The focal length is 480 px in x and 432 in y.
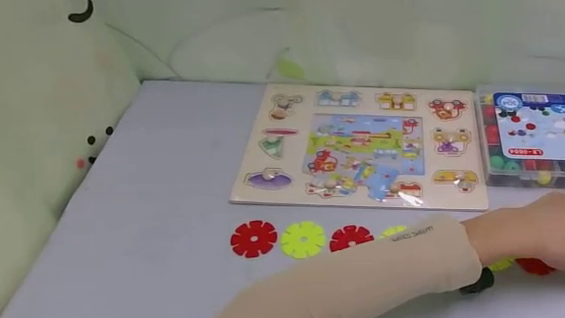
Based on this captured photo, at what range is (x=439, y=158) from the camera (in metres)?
0.577

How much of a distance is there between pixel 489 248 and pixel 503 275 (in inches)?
4.38

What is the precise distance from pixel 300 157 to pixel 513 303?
1.012 ft

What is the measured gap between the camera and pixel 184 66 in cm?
73.0

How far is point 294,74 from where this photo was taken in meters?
0.701

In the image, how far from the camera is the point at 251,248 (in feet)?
1.786

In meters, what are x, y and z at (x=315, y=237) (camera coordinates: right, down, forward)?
(0.036, 0.095, 0.537)

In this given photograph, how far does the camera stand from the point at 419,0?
576 mm

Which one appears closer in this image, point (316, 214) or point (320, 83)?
point (316, 214)

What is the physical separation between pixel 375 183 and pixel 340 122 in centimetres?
12.0

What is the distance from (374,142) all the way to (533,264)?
0.254m

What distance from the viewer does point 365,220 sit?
54.3 cm

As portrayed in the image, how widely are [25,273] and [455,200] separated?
1.487 ft

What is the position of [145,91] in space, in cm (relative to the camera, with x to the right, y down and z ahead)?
(-18.8, -10.8, 74.2)

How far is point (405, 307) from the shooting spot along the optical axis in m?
0.454

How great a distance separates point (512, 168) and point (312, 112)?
278 mm

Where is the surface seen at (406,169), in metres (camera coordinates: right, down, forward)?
(0.151, 0.016, 0.576)

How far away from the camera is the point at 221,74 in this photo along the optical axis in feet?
2.378

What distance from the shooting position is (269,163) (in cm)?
61.0
